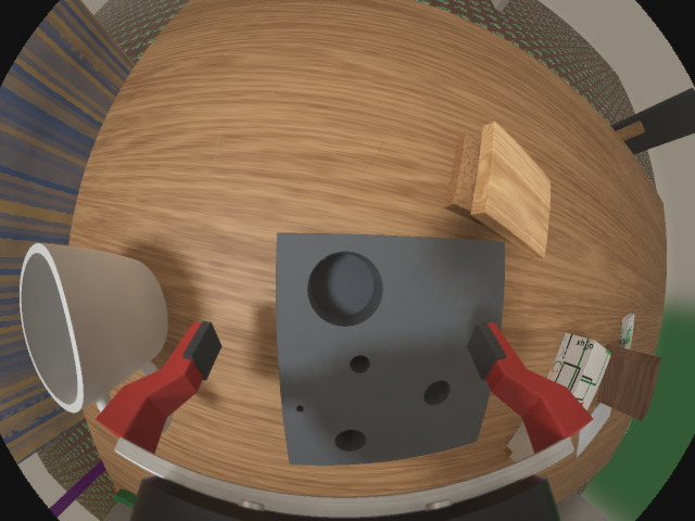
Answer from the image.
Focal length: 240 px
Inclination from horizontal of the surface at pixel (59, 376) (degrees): 89
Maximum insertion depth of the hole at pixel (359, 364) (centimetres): 2
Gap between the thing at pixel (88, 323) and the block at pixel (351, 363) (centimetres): 7
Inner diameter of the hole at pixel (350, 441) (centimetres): 2
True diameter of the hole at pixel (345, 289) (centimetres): 4
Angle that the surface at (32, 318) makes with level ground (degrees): 90
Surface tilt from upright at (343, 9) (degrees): 90
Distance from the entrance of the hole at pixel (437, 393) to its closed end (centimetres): 1
